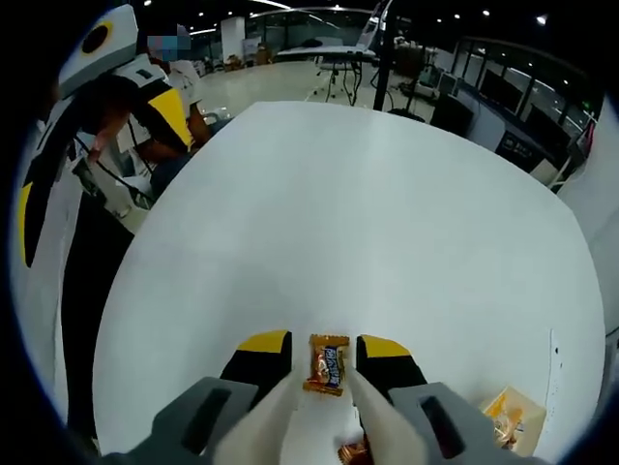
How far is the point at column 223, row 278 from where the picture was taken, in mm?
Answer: 162 millimetres.
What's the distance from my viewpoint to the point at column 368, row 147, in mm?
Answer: 283 millimetres.
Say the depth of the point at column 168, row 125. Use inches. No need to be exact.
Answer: 3 inches.
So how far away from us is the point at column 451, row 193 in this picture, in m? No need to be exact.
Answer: 0.24 metres.
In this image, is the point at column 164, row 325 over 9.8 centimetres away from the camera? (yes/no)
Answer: Yes.
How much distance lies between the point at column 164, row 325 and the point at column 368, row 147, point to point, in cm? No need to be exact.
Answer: 34 centimetres.
